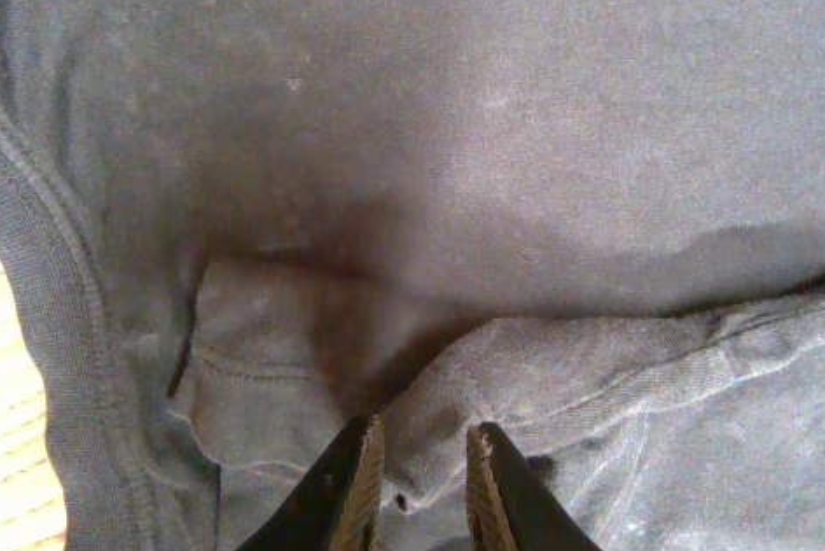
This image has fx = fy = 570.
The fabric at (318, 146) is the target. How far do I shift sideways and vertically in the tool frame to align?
left 2.6 cm, up 3.3 cm
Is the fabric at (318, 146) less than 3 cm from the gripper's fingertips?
no
